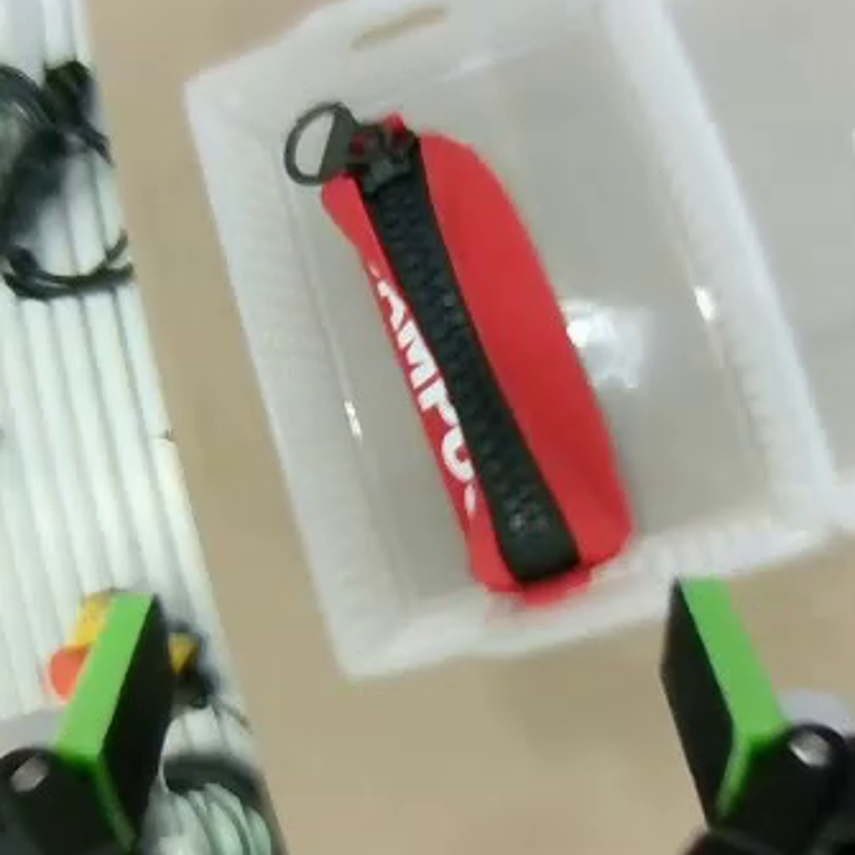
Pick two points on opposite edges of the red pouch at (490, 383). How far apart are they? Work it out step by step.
True size ≈ 20.9 cm
Endpoints: (370, 124), (582, 580)
Size in the image = sqrt((582 - 370)^2 + (580 - 124)^2) = 503 px
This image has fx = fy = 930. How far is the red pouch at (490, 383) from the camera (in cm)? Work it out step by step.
Distance = focal length * true size / size in the image = 930 * 20.9 / 503 = 38.6 cm
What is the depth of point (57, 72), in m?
0.663
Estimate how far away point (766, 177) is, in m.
0.422
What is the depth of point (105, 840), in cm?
8.5
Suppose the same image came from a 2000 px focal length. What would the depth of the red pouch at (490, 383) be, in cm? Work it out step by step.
Distance = focal length * true size / size in the image = 2000 * 20.9 / 503 = 83.1 cm
